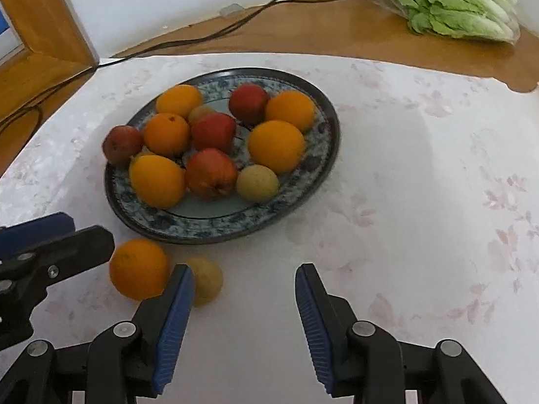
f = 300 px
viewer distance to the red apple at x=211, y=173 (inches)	7.0
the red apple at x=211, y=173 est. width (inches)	1.2
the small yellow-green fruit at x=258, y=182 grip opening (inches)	1.0
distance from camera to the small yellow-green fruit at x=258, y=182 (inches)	6.9
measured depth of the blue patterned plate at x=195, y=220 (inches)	7.4
